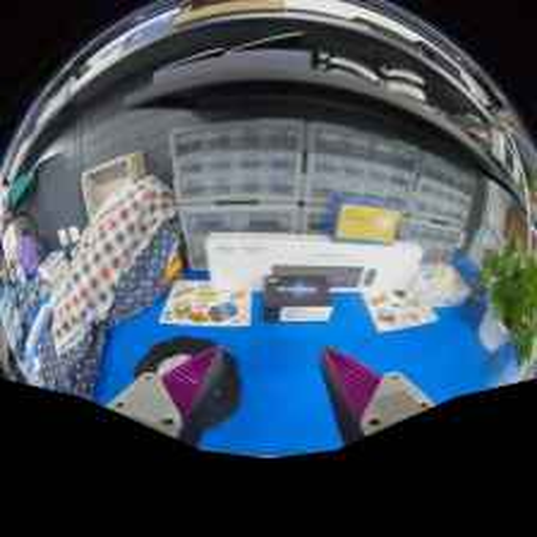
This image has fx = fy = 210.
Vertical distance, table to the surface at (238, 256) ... 0.10 meters
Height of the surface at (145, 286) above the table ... 0.06 meters
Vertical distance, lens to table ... 0.36 meters
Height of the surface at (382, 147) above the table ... 0.36 meters
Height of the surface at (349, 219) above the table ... 0.20 meters
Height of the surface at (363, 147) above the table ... 0.35 meters
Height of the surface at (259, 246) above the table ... 0.13 meters
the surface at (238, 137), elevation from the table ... 0.35 meters
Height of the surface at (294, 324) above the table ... 0.00 meters
